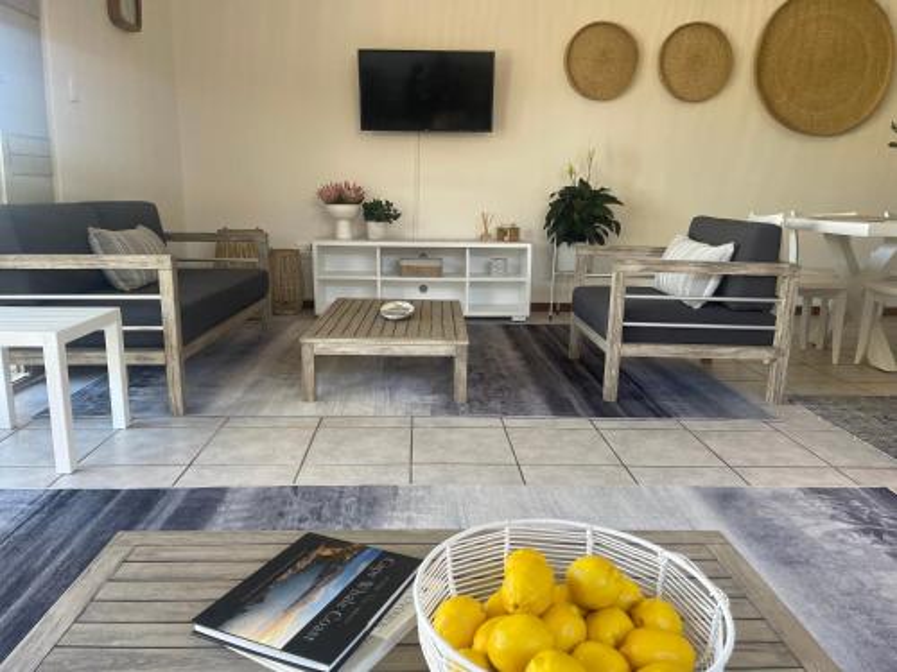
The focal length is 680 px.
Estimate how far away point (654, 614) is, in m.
0.759
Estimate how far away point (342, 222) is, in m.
4.883
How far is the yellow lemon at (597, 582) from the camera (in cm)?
77.7
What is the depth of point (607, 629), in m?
0.740
